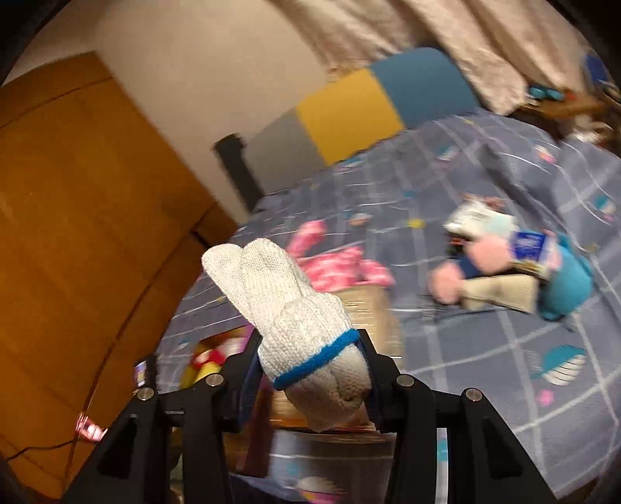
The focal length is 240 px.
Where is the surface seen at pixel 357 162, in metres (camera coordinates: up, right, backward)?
(0.389, 0.174, -0.781)

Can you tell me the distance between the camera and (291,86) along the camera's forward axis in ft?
3.113

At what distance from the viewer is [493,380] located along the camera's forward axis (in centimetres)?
18.6

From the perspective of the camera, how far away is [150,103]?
103.3cm

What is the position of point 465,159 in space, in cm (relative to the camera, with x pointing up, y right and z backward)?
(28.0, 39.2, -45.4)

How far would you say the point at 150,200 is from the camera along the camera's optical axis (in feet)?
3.528

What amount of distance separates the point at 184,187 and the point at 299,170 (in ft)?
2.653

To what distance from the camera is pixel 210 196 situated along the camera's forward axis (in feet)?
4.905

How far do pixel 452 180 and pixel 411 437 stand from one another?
609mm

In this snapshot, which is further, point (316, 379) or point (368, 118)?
point (368, 118)

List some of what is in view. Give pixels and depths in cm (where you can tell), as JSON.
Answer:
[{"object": "blue plush", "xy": [571, 287]}, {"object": "glittery tan box", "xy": [369, 306], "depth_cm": 24.4}, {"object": "white knitted glove", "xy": [295, 314], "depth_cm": 9.5}]

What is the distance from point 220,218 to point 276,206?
2.280ft

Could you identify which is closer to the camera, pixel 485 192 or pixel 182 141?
pixel 485 192

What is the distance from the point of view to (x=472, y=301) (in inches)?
10.07

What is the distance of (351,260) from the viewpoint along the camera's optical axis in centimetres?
36.0

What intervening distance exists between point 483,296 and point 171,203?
1.469 m

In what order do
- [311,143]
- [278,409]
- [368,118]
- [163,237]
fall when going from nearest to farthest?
[278,409] < [368,118] < [311,143] < [163,237]

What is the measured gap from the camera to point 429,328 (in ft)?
0.932
